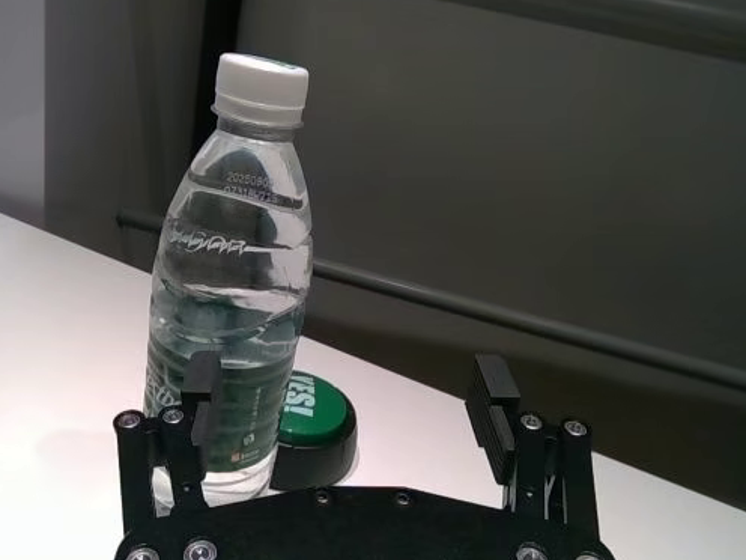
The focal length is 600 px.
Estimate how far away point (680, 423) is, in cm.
89.0
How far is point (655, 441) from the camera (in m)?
0.912
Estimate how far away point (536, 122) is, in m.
0.775
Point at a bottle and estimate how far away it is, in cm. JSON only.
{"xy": [232, 267], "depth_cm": 20.0}
